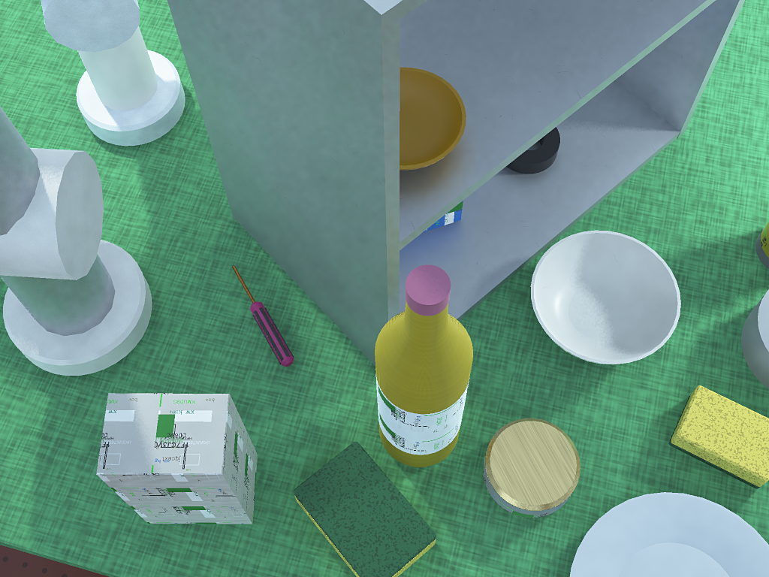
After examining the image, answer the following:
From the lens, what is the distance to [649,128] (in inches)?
40.55

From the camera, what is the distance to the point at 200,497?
770 millimetres

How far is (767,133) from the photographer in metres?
1.040

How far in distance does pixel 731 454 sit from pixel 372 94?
0.518 metres

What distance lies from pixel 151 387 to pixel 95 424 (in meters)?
0.061

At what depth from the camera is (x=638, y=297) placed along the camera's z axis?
0.943 metres

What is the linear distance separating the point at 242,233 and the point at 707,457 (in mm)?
510

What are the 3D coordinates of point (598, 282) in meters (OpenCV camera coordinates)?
(0.217, -0.006, 0.956)

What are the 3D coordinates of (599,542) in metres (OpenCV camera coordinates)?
(0.189, 0.223, 0.830)

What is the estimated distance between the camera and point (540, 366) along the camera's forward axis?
0.921 m

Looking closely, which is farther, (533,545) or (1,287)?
(1,287)

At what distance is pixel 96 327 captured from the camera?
2.976 ft

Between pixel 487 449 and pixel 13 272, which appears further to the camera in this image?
pixel 487 449

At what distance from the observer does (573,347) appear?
2.991ft

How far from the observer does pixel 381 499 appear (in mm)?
833

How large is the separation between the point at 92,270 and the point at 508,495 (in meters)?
0.424

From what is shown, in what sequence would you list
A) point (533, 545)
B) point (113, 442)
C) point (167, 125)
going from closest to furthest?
1. point (113, 442)
2. point (533, 545)
3. point (167, 125)
